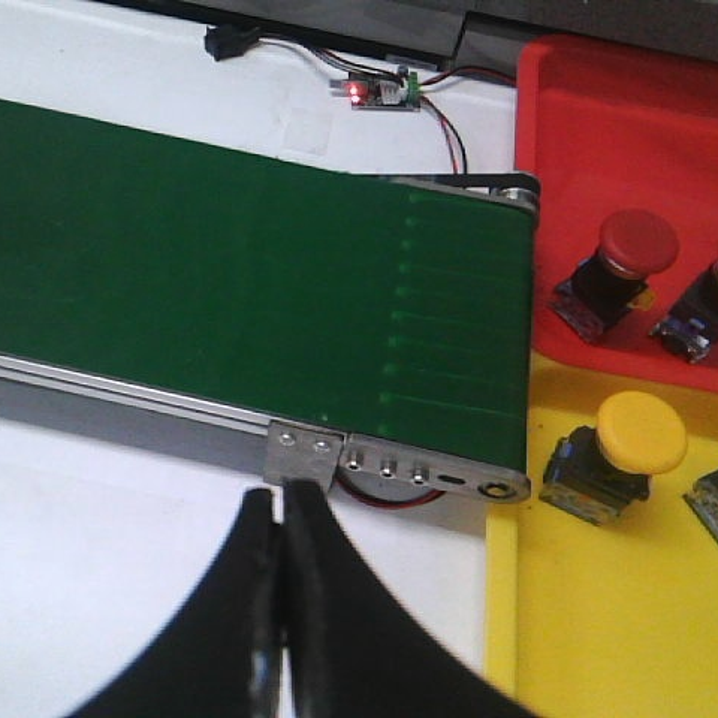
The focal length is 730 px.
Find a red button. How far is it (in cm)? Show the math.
Location: (636, 240)
Edges: (600, 243), (678, 243)
Size in the image = 678 − 600 = 78 px
Actual size ≈ 3.7 cm
Distance = focal length × actual size / size in the image = 730 × 3.7 / 78 = 34.6 cm
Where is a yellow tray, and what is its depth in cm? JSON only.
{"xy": [627, 617], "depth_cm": 34.7}
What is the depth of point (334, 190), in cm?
38.2
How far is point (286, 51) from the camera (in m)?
0.54
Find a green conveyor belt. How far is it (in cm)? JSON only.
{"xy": [274, 287], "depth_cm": 34.9}
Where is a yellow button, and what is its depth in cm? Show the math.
Location: (640, 430)
Edges: (597, 432), (684, 432)
Size in the image = 684 − 597 = 87 px
Actual size ≈ 3.6 cm
Distance = focal length × actual size / size in the image = 730 × 3.6 / 87 = 30.2 cm
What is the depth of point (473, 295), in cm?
35.4
